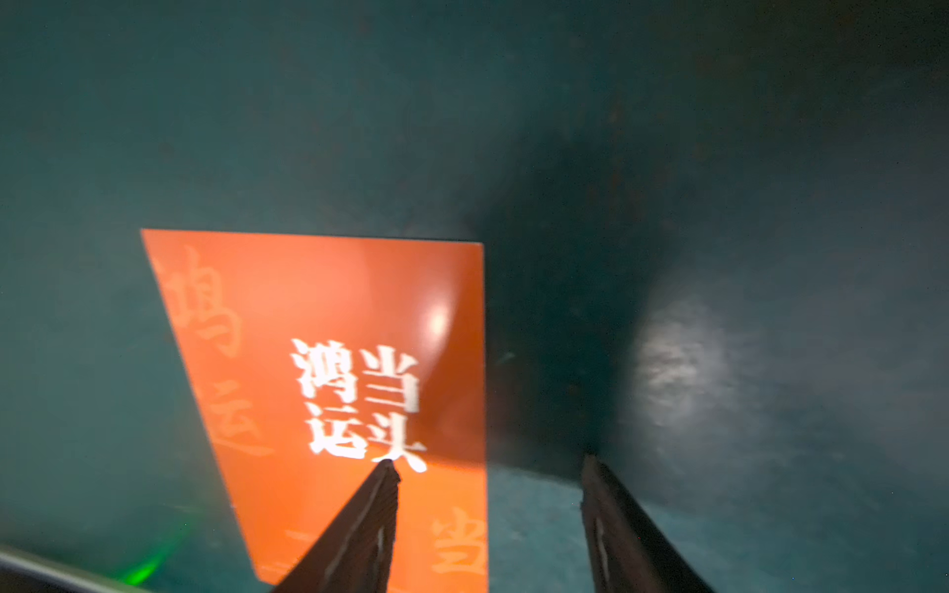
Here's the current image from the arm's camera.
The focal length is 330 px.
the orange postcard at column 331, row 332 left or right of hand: left
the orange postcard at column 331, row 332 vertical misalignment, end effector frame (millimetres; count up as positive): 35
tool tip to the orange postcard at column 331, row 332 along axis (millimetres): 19
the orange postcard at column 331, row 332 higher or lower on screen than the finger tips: higher
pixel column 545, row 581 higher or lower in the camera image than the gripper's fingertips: lower
